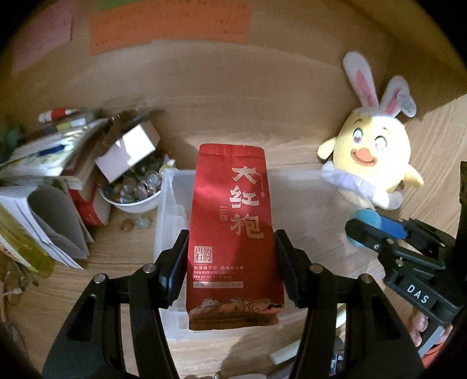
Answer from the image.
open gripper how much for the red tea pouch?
~5.1 centimetres
